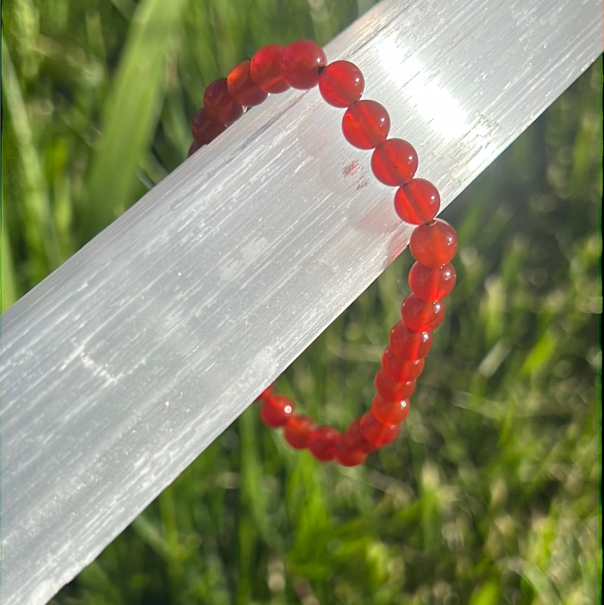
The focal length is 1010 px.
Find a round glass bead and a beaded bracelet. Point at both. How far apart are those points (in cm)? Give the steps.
Round glass bead: pixel (366, 124), depth ≈ 15.4 cm
Beaded bracelet: pixel (409, 209), depth ≈ 15.8 cm
Gap in the image plane ≈ 1.5 cm
Depth gap = 15.8 − 15.4 = 0.4 cm
Distance = √(gap in the image plane² + depth gap²) = √(1.5² + 0.4²) = 1.6 cm
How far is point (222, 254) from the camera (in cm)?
14.9
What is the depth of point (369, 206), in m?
0.16
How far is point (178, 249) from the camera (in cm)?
14.7
